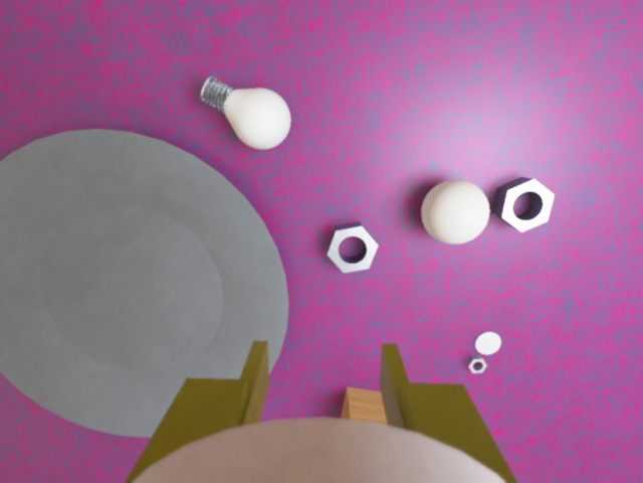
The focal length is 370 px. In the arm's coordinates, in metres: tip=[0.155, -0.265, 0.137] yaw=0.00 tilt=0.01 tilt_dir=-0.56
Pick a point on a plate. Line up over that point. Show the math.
Plate: pixel (128, 277)
Where the gripper would land: (324, 231)
Error right in the picture ≈ -0.151 m
Error up in the picture ≈ -0.037 m
Picture right, in the arm's axes = (cos(yaw), sin(yaw)) = (cos(0.00), sin(0.00)) = (1.000, 0.000)
Picture up, in the arm's axes = (-sin(yaw), cos(yaw)) = (0.000, 1.000)
Move = error right × picture right + error up × picture up = -0.151 × (1.000, 0.000) + (-0.037) × (0.000, 1.000) = (-0.151, -0.037) m
Goal = tip + move = (0.155, -0.265) + (-0.151, -0.037) = (0.004, -0.302) m
Distance to move = √((-0.151)² + (-0.037)²) = 0.155 m
Lined up already (within 0.02 m)? 0.155 ≥ 0.02, so no
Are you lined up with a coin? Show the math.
Coin: pixel (487, 342)
Where the gripper would land: (324, 231)
Error right in the picture ≈ 0.135 m
Error up in the picture ≈ -0.090 m
Picture right, in the arm's axes = (cos(yaw), sin(yaw)) = (cos(0.00), sin(0.00)) = (1.000, 0.000)
Picture up, in the arm's axes = (-sin(yaw), cos(yaw)) = (0.000, 1.000)
Move = error right × picture right + error up × picture up = 0.135 × (1.000, 0.000) + (-0.090) × (0.000, 1.000) = (0.135, -0.090) m
Goal = tip + move = (0.155, -0.265) + (0.135, -0.090) = (0.290, -0.355) m
Distance to move = √(0.135² + (-0.090)²) = 0.162 m
Lined up (within 0.02 m)? 0.162 ≥ 0.02, so no
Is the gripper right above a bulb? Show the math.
Bulb: pixel (250, 113)
Where the gripper would land: (324, 231)
Error right in the picture ≈ -0.045 m
Error up in the picture ≈ 0.082 m
Picture right, in the arm's axes = (cos(yaw), sin(yaw)) = (cos(0.00), sin(0.00)) = (1.000, 0.000)
Picture up, in the arm's axes = (-sin(yaw), cos(yaw)) = (0.000, 1.000)
Move = error right × picture right + error up × picture up = -0.045 × (1.000, 0.000) + 0.082 × (0.000, 1.000) = (-0.045, 0.082) m
Goal = tip + move = (0.155, -0.265) + (-0.045, 0.082) = (0.110, -0.183) m
Distance to move = √((-0.045)² + 0.082²) = 0.094 m
Lined up (within 0.02 m)? 0.094 ≥ 0.02, so no
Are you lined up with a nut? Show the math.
Nut: pixel (358, 259)
Where the gripper would land: (324, 231)
Error right in the picture ≈ 0.025 m
Error up in the picture ≈ -0.017 m
Picture right, in the arm's axes = (cos(yaw), sin(yaw)) = (cos(0.00), sin(0.00)) = (1.000, 0.000)
Picture up, in the arm's axes = (-sin(yaw), cos(yaw)) = (0.000, 1.000)
Move = error right × picture right + error up × picture up = 0.025 × (1.000, 0.000) + (-0.017) × (0.000, 1.000) = (0.025, -0.017) m
Goal = tip + move = (0.155, -0.265) + (0.025, -0.017) = (0.180, -0.282) m
Distance to move = √(0.025² + (-0.017)²) = 0.030 m
Lined up (within 0.02 m)? 0.030 ≥ 0.02, so no
